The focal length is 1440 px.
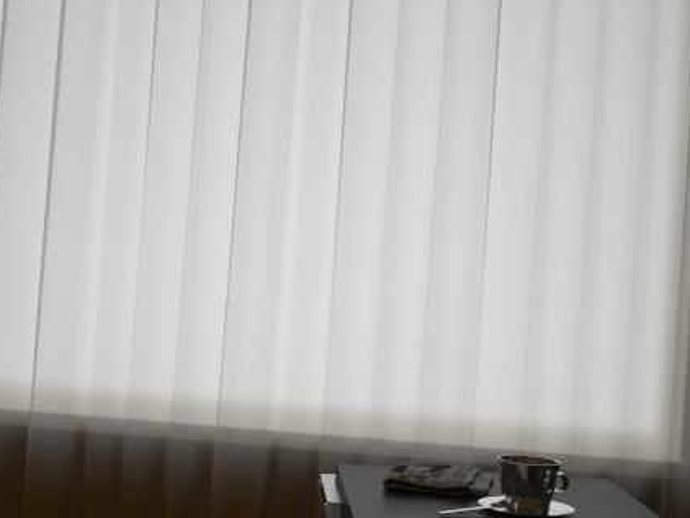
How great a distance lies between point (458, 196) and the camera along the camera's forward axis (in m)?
3.19

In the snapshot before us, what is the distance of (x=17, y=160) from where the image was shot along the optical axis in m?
3.29

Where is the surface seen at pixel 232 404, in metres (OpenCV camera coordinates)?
(-0.25, 0.32, 3.22)

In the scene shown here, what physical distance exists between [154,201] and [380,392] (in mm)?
662

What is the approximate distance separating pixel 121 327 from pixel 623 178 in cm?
117

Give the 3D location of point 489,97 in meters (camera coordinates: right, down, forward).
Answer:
(0.32, -0.36, 3.16)

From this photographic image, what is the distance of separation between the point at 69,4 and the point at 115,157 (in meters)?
0.36

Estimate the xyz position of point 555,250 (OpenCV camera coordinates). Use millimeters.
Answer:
(462, -18, 3182)

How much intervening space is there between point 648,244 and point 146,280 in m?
1.11

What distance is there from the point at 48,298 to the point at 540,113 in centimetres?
117

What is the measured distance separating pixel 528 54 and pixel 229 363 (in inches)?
37.5

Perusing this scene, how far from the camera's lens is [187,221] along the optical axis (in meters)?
3.22

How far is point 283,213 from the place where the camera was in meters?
3.22

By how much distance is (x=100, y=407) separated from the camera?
10.7ft

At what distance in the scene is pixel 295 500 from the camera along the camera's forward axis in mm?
3234

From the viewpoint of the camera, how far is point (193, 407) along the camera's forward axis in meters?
3.25

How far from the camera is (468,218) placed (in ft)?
10.4

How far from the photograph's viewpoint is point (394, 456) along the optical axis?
3224mm
